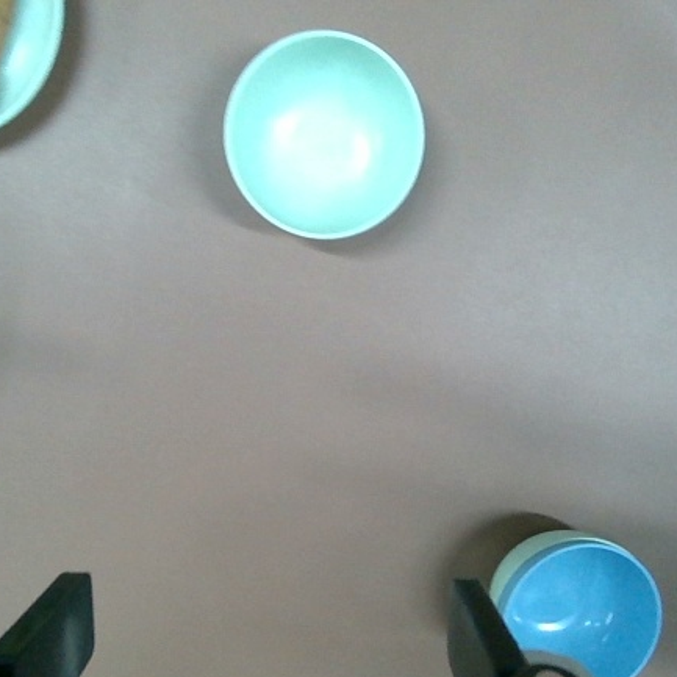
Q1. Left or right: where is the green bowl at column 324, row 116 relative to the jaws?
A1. Right

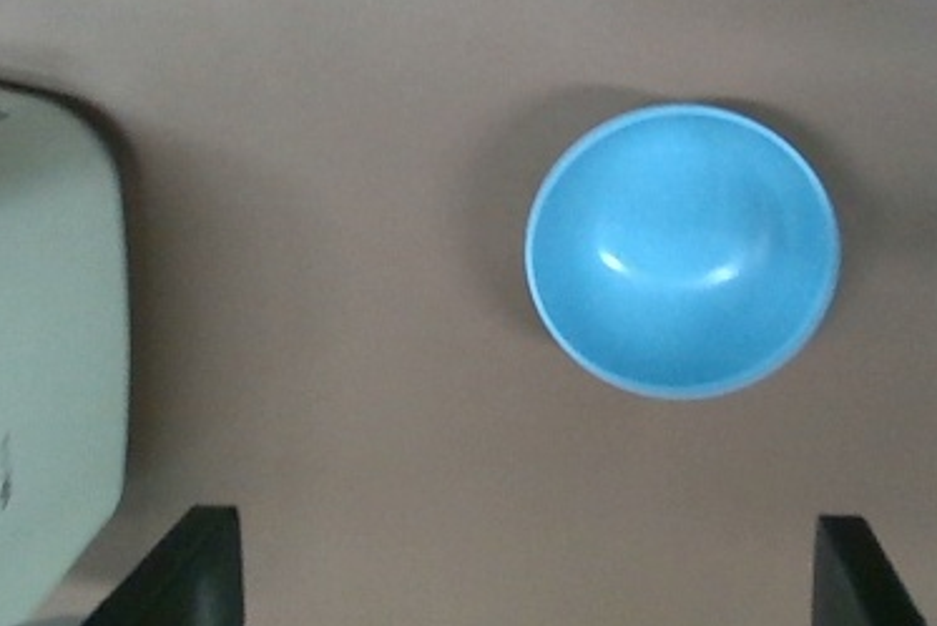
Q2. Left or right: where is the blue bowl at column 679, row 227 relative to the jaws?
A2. Right

